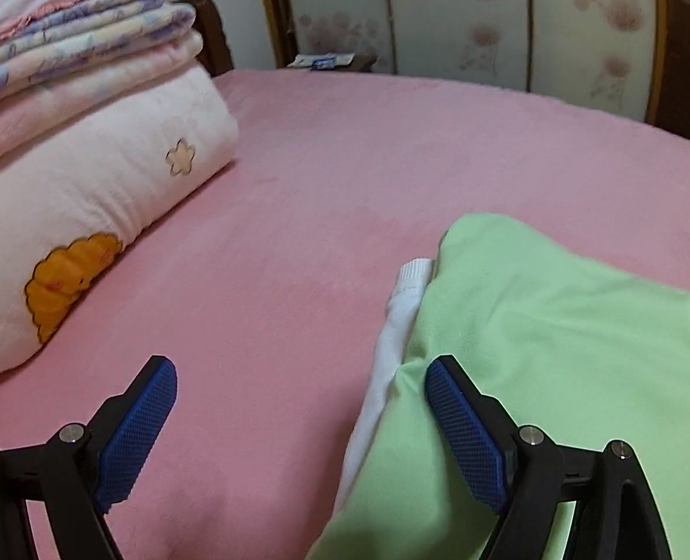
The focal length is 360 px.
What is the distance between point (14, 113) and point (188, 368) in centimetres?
37.5

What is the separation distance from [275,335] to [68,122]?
1.276 ft

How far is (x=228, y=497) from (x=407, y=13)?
190.1cm

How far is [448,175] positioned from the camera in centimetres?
57.5

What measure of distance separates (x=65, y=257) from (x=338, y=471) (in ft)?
1.349

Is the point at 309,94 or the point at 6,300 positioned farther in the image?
the point at 309,94

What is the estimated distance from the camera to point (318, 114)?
0.817 metres

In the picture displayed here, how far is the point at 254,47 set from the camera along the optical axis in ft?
5.092

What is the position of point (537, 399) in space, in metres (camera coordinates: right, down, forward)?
(0.072, 0.044, 0.113)

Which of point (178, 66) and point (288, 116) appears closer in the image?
point (178, 66)

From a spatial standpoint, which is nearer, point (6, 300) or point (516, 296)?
point (516, 296)

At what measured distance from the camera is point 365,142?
683 millimetres

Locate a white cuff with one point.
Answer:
(409,278)

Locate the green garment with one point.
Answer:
(559, 366)

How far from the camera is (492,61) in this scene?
1385mm

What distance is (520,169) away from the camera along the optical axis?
58.3 centimetres

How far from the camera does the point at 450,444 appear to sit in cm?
9.2

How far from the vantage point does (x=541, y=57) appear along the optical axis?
126.2 cm

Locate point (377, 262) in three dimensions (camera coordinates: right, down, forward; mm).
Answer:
(39, -21, 426)
